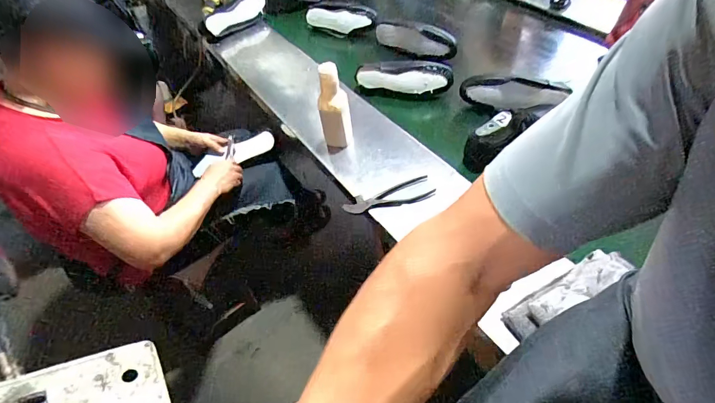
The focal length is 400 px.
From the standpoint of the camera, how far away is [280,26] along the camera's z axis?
1.425 m

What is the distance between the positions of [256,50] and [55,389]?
1199mm

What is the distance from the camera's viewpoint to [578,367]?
47.4cm

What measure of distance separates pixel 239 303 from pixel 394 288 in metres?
1.147

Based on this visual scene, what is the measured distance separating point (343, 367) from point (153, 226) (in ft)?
2.489

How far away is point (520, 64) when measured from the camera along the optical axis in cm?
144.1

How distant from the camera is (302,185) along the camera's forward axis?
1.283 m

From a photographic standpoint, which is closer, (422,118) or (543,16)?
(422,118)

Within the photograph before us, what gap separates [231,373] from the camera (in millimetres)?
1313

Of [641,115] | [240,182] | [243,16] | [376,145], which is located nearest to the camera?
[641,115]

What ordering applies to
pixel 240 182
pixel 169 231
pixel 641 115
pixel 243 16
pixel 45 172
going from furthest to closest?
pixel 243 16 → pixel 240 182 → pixel 169 231 → pixel 45 172 → pixel 641 115

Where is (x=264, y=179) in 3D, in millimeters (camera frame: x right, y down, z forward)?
(-277, -67, 1202)

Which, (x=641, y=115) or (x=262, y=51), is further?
(x=262, y=51)

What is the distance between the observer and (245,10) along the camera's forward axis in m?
1.432

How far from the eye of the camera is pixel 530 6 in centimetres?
148.7

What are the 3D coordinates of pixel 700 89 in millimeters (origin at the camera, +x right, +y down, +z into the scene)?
(186, -61, 217)

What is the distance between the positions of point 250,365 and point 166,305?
1.177 ft

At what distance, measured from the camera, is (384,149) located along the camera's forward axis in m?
0.990

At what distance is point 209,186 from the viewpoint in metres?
1.054

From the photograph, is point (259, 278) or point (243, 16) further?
point (243, 16)

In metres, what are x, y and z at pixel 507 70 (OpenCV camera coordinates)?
(0.572, -0.499, 1.533)

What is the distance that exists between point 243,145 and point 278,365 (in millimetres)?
762

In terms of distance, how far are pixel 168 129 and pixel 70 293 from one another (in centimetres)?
50.3
